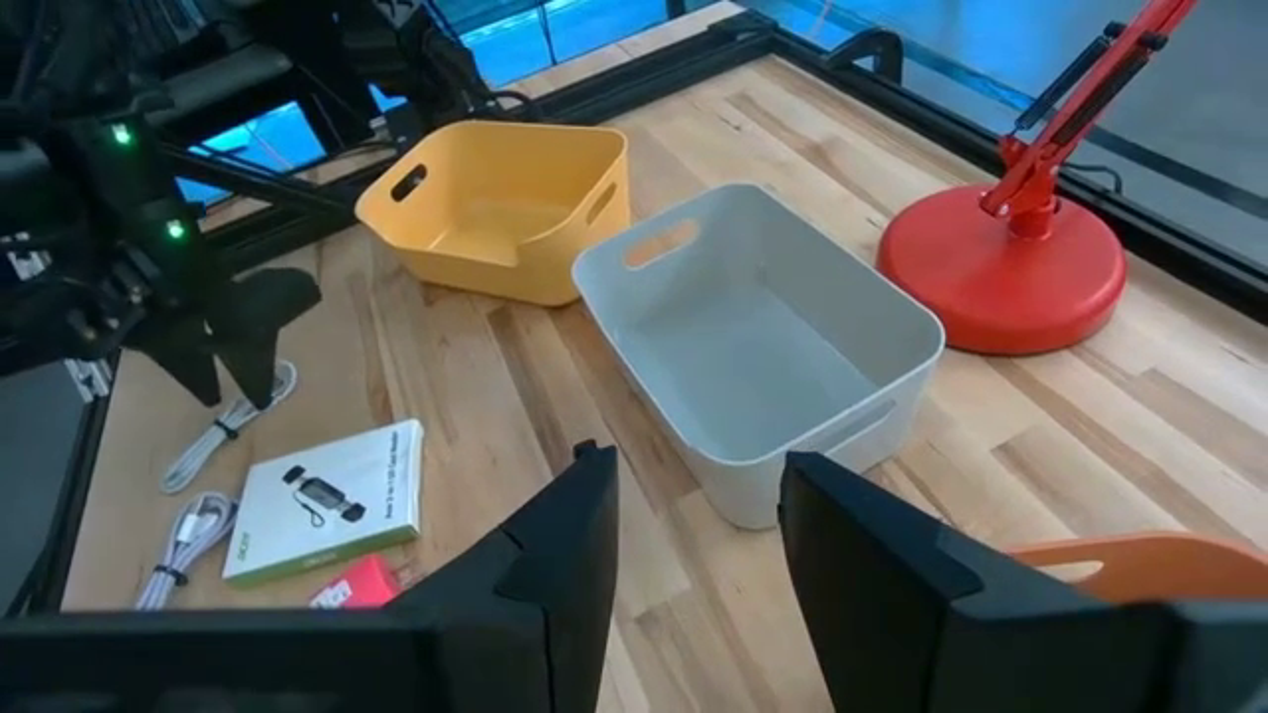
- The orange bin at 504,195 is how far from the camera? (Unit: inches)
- 23.5 in or so.
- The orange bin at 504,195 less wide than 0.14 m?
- no
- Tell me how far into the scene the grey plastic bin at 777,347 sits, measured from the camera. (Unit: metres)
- Maybe 0.429 m.
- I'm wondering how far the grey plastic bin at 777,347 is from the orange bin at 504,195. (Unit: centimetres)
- My estimate is 31.1 cm.
